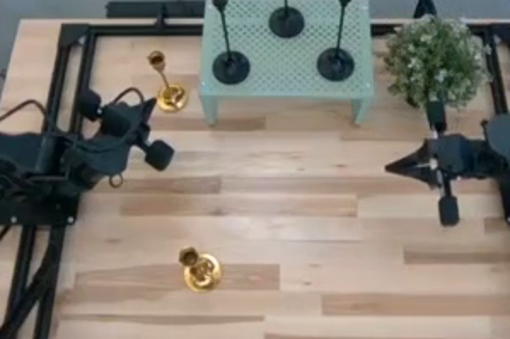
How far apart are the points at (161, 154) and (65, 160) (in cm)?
15.4
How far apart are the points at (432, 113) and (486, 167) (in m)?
0.11
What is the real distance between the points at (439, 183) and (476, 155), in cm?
6.9
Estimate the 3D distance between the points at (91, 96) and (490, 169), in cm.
64.8
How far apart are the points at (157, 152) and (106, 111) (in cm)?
10.9
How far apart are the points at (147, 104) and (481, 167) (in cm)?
56.3
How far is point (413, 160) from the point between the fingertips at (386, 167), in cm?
4.5
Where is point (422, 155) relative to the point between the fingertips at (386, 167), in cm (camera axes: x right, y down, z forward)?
4.8, -2.2, -3.3
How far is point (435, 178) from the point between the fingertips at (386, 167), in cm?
8.0
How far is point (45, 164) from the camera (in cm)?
83.5
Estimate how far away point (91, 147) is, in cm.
80.1
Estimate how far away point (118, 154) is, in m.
0.90
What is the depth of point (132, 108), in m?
0.94
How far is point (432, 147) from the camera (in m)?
0.83
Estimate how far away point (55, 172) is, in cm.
82.3
